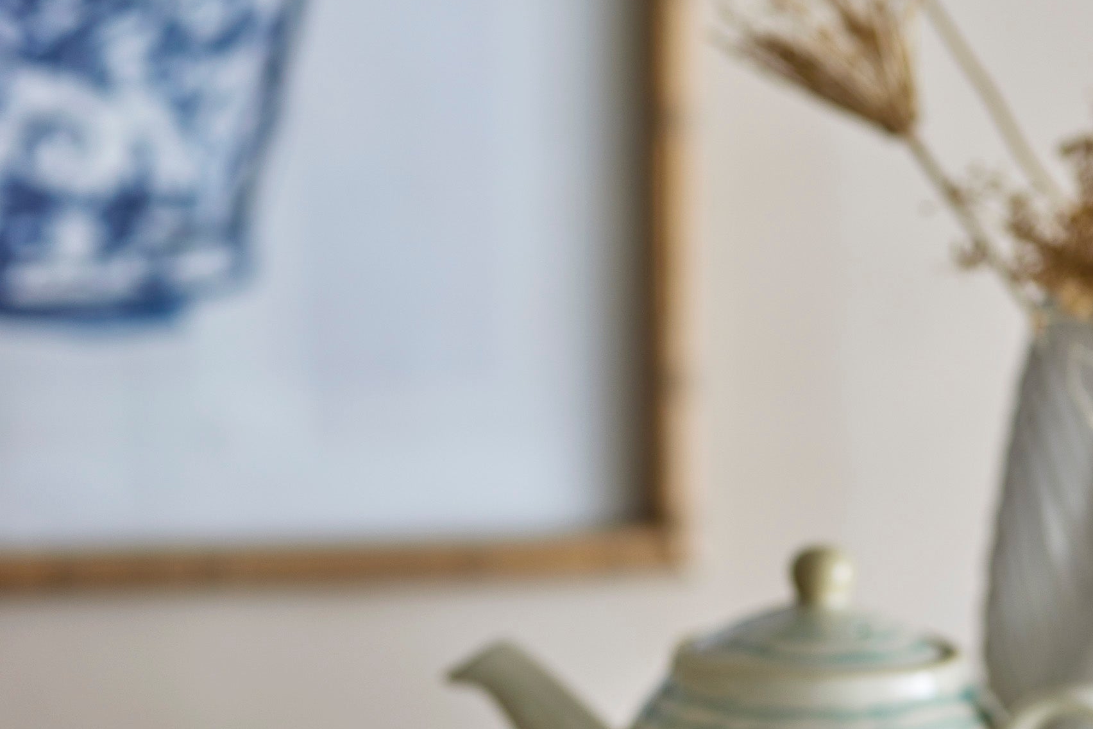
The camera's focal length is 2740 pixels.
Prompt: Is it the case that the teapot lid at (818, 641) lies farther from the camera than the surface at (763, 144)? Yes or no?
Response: no

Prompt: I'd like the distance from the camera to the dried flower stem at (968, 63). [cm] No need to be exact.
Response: 93 cm

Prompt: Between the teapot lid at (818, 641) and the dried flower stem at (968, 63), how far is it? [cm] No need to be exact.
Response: 22 cm

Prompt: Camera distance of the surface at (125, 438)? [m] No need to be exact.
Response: 1.10 m

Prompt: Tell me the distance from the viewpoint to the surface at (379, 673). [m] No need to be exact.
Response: 1.19 m

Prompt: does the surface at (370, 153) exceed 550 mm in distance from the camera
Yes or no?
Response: yes

